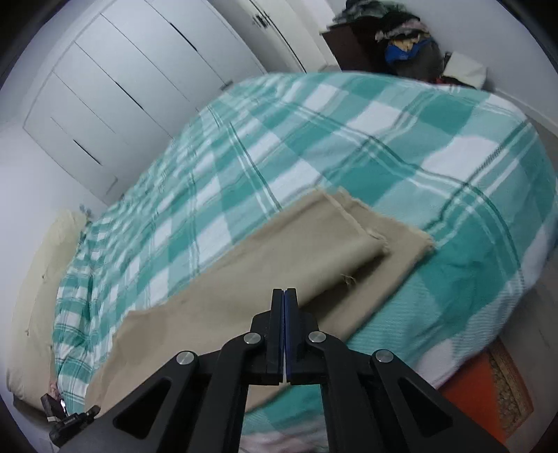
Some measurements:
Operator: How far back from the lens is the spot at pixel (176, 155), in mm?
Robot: Roughly 928 mm
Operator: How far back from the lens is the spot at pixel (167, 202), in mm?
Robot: Roughly 600 mm
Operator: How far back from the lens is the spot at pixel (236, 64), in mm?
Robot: Roughly 1581 mm
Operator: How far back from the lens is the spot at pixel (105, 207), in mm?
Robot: Roughly 1916 mm
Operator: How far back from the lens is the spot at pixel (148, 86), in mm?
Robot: Roughly 1389 mm
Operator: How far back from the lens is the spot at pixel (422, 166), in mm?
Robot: Roughly 200 mm
